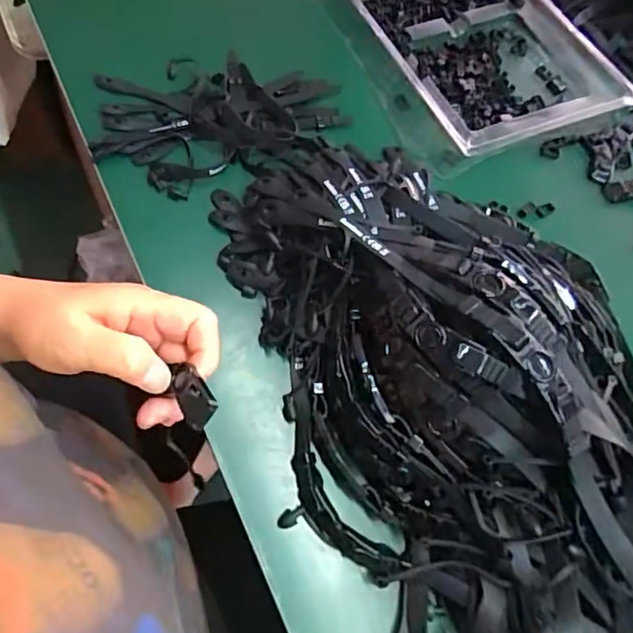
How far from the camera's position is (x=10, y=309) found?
31.6 cm

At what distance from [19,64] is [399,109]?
2.660 ft

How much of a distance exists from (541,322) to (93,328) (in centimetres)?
25.6

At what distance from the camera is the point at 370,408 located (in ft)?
1.287

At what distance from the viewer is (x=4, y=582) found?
239 millimetres

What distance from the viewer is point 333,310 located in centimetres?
42.1

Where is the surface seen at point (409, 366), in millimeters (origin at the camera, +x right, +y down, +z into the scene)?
(53, 26, 364)

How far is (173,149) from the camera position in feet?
1.588

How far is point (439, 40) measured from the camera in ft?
1.923

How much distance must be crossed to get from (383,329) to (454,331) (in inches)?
2.06

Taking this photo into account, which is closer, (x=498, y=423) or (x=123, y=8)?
(x=498, y=423)

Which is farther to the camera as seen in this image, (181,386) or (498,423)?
(498,423)

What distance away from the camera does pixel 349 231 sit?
39.4 centimetres

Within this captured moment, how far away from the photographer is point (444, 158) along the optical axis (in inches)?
21.29

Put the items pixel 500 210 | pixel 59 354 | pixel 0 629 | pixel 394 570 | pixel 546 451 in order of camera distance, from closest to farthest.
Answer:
pixel 0 629 < pixel 59 354 < pixel 546 451 < pixel 394 570 < pixel 500 210

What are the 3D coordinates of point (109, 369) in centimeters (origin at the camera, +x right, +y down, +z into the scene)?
(-11.6, 2.8, 30.2)

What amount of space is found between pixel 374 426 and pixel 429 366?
0.061 meters

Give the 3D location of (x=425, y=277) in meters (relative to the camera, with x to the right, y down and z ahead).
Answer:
(0.067, -0.029, 0.370)

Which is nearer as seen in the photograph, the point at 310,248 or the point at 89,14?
the point at 310,248

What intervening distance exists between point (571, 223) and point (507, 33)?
239 millimetres

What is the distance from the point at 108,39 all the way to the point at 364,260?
422 mm

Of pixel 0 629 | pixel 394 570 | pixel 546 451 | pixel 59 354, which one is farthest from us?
pixel 394 570

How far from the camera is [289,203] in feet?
1.406
